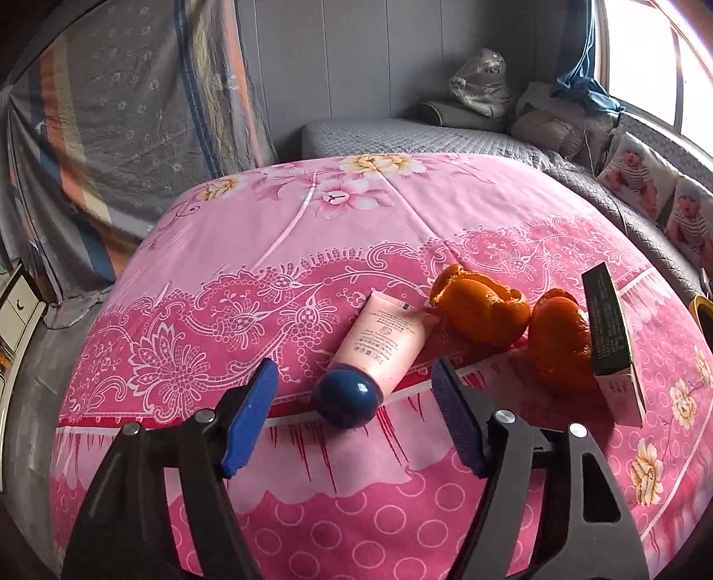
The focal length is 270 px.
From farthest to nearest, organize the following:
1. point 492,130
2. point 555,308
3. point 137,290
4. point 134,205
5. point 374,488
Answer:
point 492,130, point 134,205, point 137,290, point 555,308, point 374,488

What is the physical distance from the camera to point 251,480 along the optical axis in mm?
106

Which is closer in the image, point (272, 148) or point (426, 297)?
point (426, 297)

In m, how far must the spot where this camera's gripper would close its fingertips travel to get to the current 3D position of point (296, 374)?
0.045

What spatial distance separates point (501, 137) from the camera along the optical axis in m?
1.269

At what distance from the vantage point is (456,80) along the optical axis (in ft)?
4.067

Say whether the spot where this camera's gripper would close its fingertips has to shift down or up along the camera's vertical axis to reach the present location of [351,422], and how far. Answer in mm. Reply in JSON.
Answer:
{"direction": "down", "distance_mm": 28}

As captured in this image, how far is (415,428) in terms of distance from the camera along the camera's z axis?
0.419 ft

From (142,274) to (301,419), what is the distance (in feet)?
0.794

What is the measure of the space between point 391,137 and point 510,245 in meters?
1.044

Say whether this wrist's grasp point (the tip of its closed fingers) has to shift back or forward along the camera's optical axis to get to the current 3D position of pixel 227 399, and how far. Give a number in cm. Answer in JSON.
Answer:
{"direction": "back", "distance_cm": 5.0}

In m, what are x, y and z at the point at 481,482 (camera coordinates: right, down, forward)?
(0.061, 0.094, 0.099)

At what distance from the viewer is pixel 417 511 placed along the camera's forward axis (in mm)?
93

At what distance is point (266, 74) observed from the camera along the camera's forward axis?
1.181 meters

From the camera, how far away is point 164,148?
882 mm

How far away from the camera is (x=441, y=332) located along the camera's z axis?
0.174m

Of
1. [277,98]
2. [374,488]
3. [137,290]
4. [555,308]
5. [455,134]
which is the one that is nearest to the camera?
[374,488]

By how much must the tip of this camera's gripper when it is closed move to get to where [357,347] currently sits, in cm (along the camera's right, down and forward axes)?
(0.1, -0.5, 1.1)

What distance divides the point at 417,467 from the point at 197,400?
13.1 cm

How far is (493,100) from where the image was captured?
133.6cm

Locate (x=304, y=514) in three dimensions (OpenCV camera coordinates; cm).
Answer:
(-2.4, 10.4, 9.4)

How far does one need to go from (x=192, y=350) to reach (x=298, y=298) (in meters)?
0.088

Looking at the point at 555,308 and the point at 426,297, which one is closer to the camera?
the point at 555,308

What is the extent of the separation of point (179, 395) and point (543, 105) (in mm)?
2145

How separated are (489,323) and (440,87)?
6.613 ft

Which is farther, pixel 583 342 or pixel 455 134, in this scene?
pixel 455 134

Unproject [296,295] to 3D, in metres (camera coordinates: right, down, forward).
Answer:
(-0.044, 0.004, 0.201)
